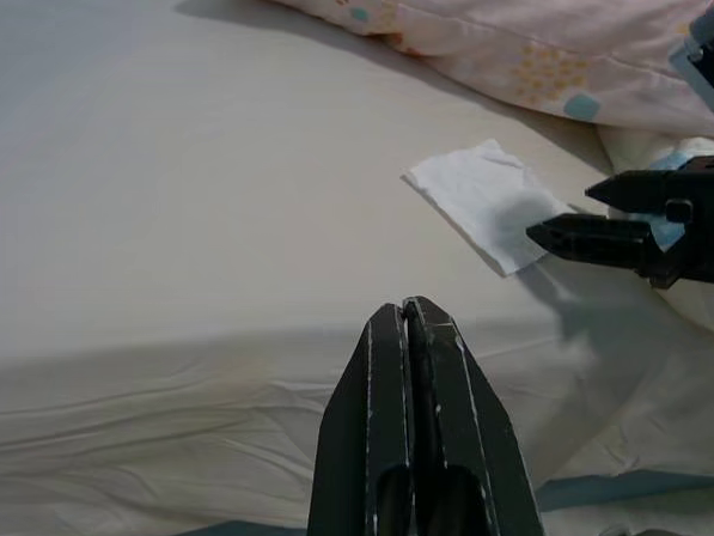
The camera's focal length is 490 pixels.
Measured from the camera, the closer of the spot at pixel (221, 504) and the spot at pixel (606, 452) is the spot at pixel (221, 504).
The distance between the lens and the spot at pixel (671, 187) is 25.2 centimetres.
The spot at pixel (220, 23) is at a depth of 49.8 centimetres.
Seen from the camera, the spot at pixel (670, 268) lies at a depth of 25.5 centimetres.
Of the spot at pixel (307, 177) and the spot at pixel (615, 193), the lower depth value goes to the spot at pixel (615, 193).
